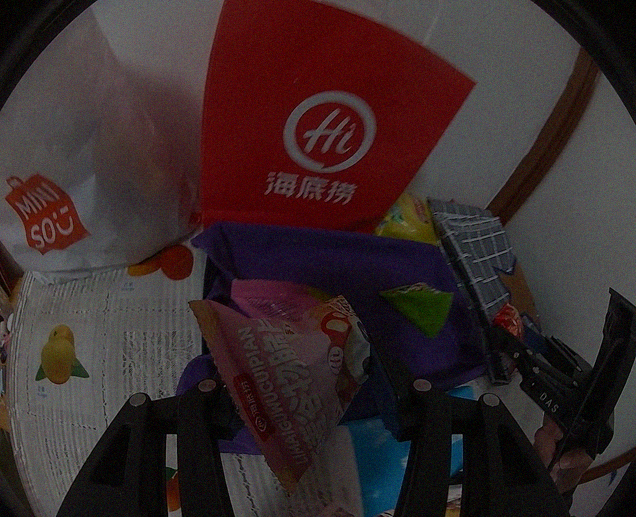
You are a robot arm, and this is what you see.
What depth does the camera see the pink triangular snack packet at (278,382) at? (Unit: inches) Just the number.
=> 2.9
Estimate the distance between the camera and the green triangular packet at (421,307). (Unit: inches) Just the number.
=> 10.5
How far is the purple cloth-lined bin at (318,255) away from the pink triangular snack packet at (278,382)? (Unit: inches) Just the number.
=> 9.2
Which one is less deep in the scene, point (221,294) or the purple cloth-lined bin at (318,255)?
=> point (221,294)
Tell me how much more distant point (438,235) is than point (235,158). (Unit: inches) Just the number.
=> 7.1
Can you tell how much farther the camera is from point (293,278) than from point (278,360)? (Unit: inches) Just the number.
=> 7.9
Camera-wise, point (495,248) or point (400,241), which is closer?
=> point (400,241)
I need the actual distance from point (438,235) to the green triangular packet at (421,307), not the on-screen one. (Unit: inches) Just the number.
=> 6.8
